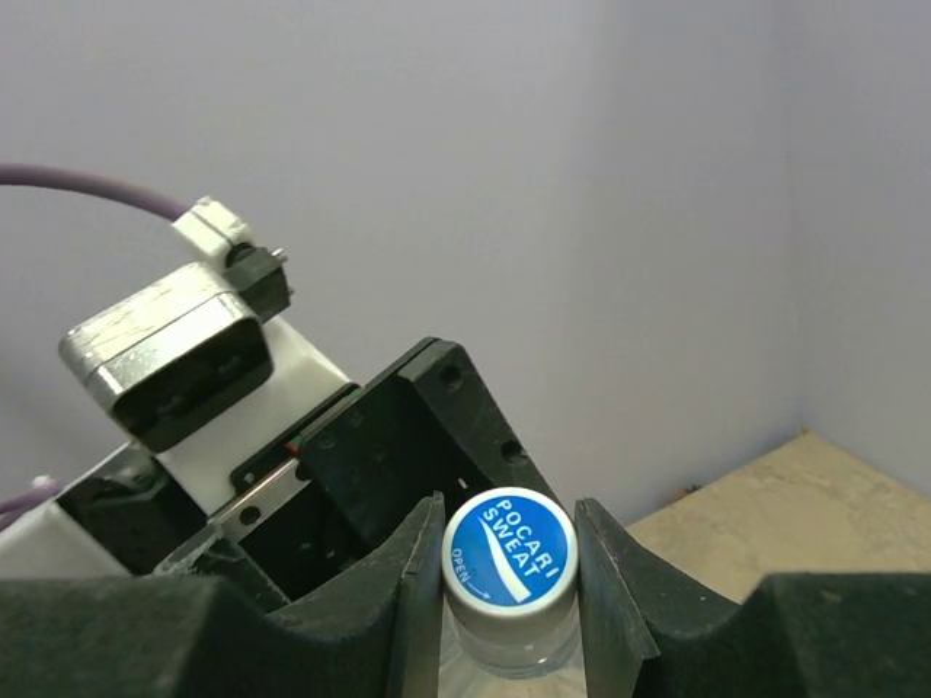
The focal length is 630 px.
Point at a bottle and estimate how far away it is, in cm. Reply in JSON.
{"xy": [509, 643], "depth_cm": 11.7}
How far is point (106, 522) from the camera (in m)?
0.295
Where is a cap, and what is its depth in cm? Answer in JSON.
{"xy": [509, 534], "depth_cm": 12.2}
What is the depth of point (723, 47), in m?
0.746
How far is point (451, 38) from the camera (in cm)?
64.3
